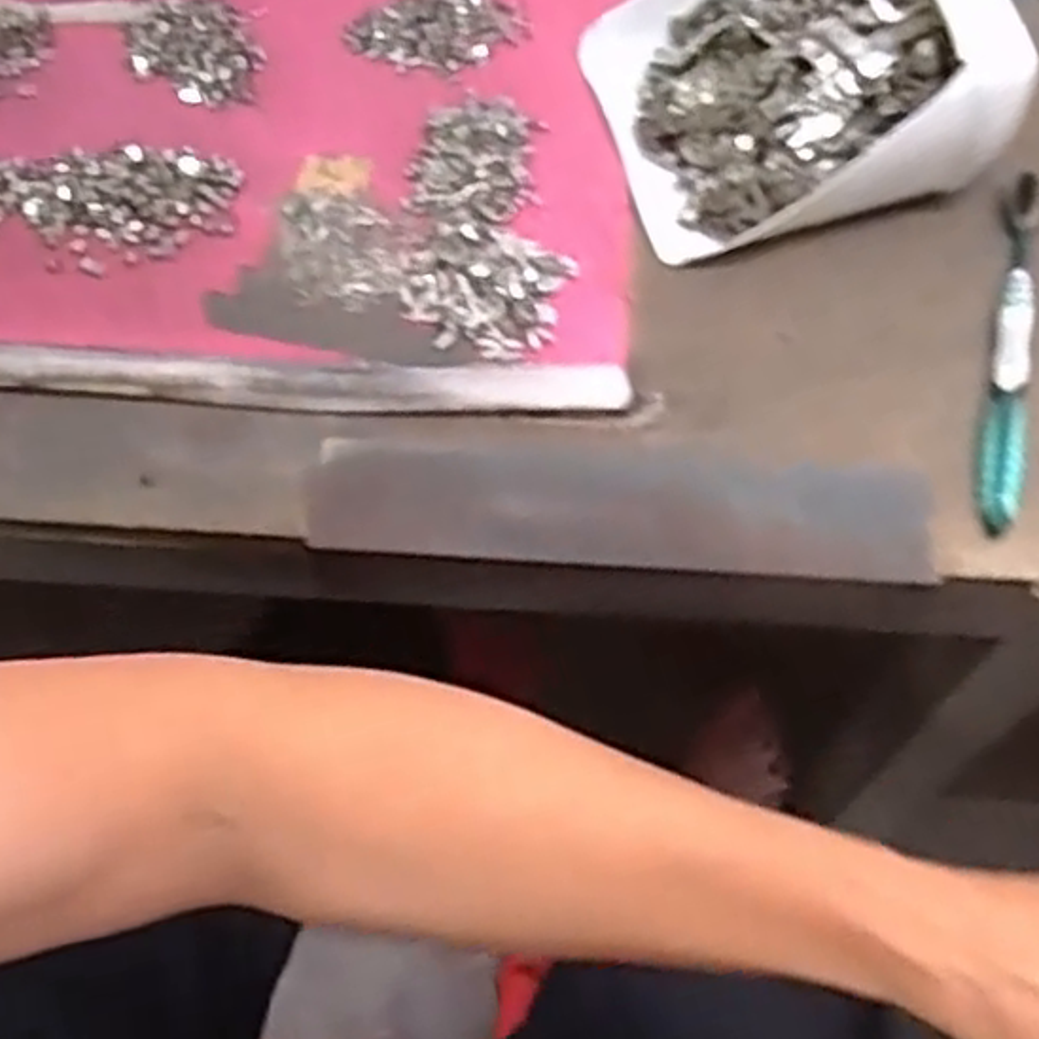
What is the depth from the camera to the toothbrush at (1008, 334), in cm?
51.8
